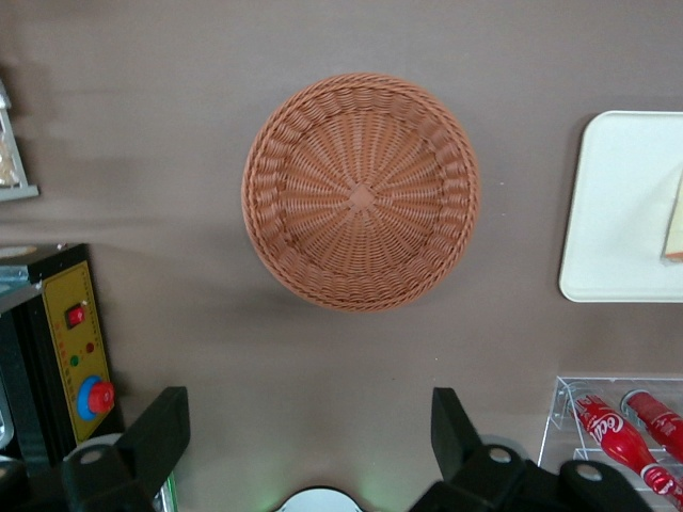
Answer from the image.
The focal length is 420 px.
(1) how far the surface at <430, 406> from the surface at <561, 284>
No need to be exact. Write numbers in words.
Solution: Twenty-seven centimetres
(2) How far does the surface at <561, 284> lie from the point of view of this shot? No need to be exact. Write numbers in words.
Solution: Sixty centimetres
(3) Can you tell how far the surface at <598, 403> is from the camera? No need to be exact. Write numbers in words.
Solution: Sixty centimetres
